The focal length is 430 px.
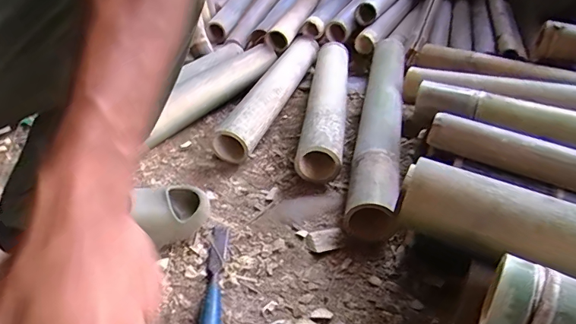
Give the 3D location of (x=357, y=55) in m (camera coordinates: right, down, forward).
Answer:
(0.181, -0.277, 1.120)

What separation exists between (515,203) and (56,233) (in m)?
0.379

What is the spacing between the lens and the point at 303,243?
61.4 centimetres

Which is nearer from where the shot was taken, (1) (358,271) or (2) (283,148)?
(1) (358,271)

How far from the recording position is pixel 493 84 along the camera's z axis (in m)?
0.821

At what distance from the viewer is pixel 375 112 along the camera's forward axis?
817mm

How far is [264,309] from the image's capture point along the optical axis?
0.536 metres

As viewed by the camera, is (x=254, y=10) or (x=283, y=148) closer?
(x=283, y=148)

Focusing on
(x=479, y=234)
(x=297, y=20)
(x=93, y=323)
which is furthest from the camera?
(x=297, y=20)

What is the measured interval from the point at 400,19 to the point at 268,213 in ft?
2.861

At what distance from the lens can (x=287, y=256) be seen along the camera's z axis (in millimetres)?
599

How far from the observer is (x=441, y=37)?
3.865ft

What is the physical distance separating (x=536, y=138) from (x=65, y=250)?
1.936 feet

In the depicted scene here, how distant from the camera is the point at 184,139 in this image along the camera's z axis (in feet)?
2.806

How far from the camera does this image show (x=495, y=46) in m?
1.187

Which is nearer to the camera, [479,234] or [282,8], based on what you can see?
[479,234]

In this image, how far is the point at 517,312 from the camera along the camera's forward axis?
1.074 feet

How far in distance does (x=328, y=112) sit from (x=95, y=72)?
0.570 meters

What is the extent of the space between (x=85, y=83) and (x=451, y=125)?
1.688ft

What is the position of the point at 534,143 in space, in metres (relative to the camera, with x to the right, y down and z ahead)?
(0.343, -0.026, 0.596)

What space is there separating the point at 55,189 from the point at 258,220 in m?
0.441

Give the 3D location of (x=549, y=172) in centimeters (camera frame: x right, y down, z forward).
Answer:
(35.4, 1.4, 58.0)

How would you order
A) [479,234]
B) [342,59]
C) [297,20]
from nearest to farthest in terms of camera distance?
[479,234] → [342,59] → [297,20]
